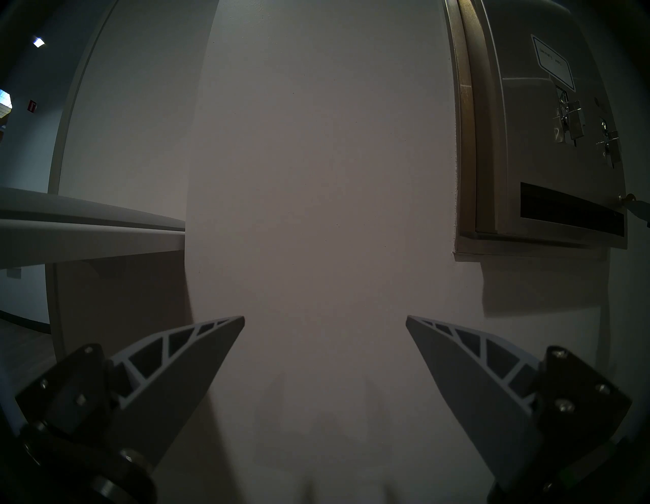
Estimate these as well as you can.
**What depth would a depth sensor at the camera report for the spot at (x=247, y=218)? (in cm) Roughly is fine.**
Approximately 24 cm.

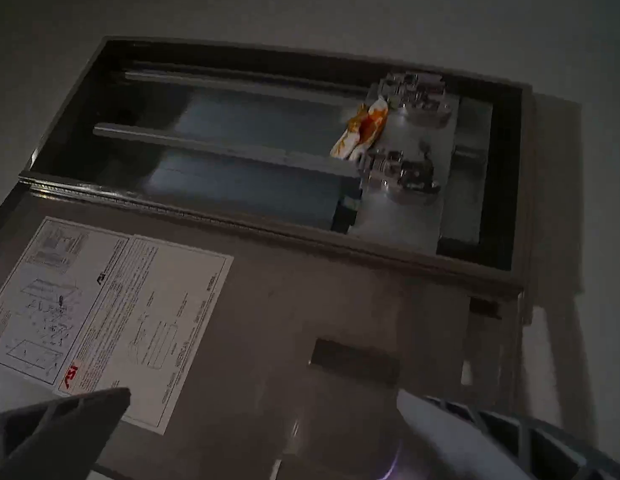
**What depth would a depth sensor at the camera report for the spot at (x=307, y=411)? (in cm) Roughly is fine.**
Approximately 38 cm.

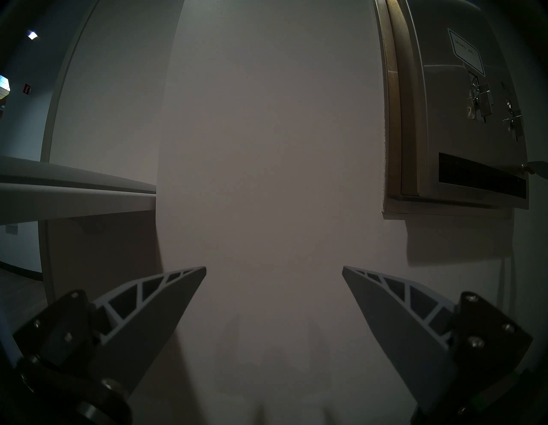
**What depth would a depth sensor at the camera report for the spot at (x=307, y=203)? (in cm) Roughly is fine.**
Approximately 25 cm.

